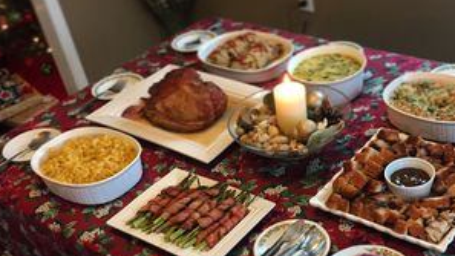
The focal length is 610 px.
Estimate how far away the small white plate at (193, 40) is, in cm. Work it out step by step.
Edge pixels: (170, 45), (216, 34)
True size ≈ 16.8 cm
Size in the image = √((216 − 170)² + (45 − 34)²) = 47 px
Distance = focal length × true size / size in the image = 610 × 16.8 / 47 = 218.0 cm
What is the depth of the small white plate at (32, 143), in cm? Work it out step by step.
Edge pixels: (9, 162), (49, 127)
True size ≈ 15.2 cm
Size in the image = √((49 − 9)² + (162 − 127)²) = 53 px
Distance = focal length × true size / size in the image = 610 × 15.2 / 53 = 174.9 cm
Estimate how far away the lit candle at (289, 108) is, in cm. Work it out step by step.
Edge pixels: (286, 74), (286, 134)
True size ≈ 15.0 cm
Size in the image = 134 − 74 = 60 px
Distance = focal length × true size / size in the image = 610 × 15.0 / 60 = 152.5 cm
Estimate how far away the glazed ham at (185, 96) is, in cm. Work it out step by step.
Edge pixels: (144, 100), (227, 100)
True size ≈ 23.1 cm
Size in the image = 227 − 144 = 83 px
Distance = focal length × true size / size in the image = 610 × 23.1 / 83 = 169.8 cm
